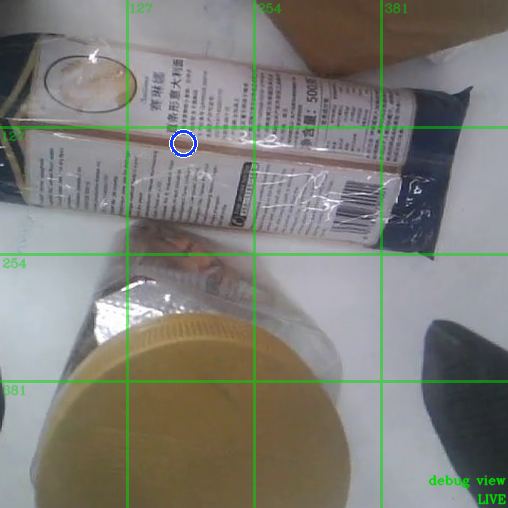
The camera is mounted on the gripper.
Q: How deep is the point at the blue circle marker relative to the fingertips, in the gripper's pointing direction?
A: Approximately 16.6 centimeters
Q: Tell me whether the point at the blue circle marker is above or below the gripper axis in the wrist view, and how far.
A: Up: 2.3 centimeters
